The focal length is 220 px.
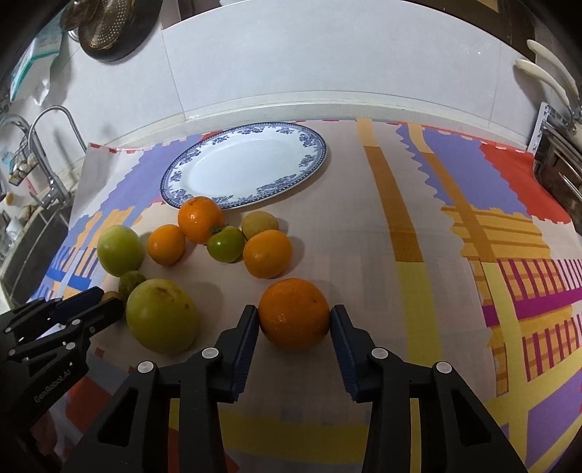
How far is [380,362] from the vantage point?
6.9cm

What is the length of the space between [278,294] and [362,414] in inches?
3.38

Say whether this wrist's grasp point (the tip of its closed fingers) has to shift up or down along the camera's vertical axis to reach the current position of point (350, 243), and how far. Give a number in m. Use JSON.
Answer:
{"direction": "up", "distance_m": 0.042}

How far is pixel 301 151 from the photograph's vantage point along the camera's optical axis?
0.862 ft

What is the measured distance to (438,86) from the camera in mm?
239

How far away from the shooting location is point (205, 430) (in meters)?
0.041

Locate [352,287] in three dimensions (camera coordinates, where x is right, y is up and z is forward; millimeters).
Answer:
(40, -26, 151)

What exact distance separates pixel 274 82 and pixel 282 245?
0.304 meters

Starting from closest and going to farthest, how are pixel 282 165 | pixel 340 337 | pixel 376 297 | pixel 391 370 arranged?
pixel 391 370, pixel 340 337, pixel 376 297, pixel 282 165

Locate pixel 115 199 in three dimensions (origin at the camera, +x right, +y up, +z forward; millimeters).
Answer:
(-294, 83, 276)

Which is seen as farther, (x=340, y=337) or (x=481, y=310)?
(x=481, y=310)

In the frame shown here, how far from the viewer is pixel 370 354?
7.4 centimetres

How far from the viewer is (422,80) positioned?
241 mm

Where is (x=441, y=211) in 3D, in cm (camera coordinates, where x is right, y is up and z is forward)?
(14.8, 3.9, 18.8)

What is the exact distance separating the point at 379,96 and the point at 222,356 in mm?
395

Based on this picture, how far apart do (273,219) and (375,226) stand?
0.087m

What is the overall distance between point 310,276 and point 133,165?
0.439 m

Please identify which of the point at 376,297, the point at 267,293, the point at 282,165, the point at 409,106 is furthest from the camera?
the point at 409,106

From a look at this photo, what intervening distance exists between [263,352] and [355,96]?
0.370 metres

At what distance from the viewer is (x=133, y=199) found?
10.39 inches

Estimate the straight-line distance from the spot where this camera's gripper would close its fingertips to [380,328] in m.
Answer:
0.055

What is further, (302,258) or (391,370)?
(302,258)

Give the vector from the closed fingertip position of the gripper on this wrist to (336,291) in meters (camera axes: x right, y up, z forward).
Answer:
(0.028, 0.008, 0.020)

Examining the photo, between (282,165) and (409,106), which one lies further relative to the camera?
(409,106)

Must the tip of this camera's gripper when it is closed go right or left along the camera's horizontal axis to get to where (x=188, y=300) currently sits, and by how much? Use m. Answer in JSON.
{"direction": "left", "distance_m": 0.066}

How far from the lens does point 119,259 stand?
155 mm
